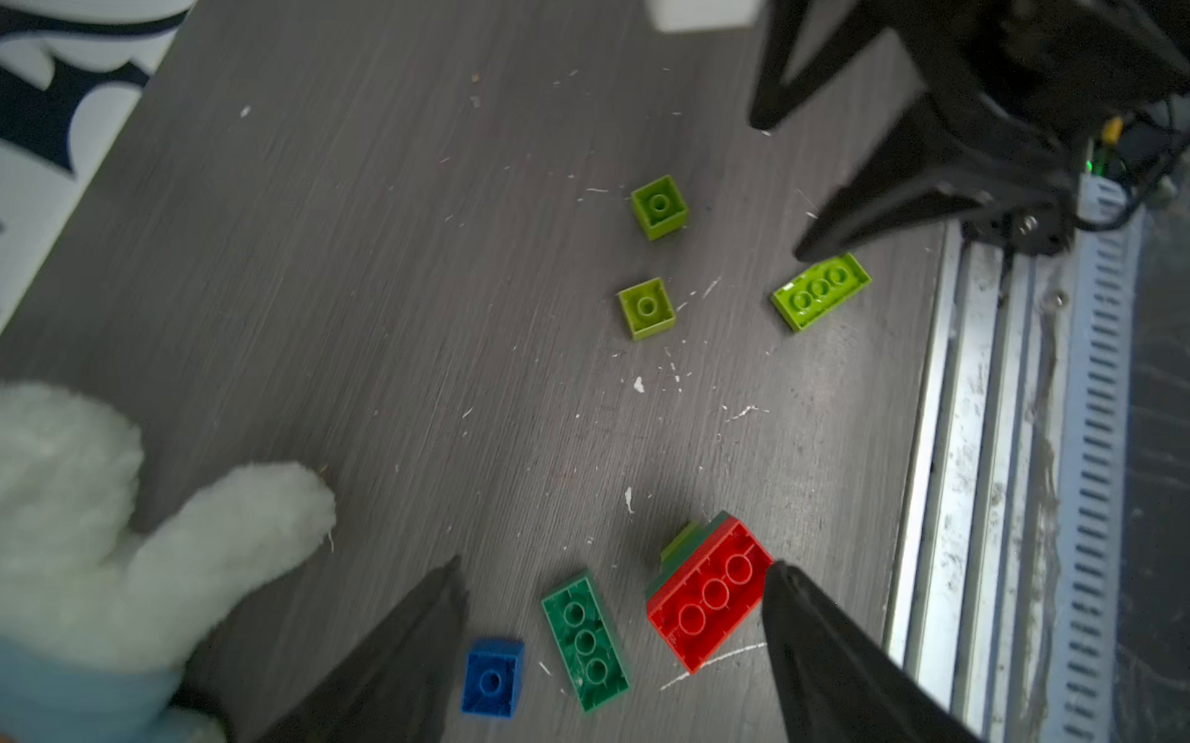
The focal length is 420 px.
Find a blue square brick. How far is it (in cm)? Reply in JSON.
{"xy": [498, 656], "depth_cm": 25.7}
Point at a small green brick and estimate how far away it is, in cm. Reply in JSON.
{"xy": [832, 280], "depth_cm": 30.3}
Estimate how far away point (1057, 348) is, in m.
0.29
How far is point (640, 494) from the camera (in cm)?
28.9
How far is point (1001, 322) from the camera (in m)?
0.30
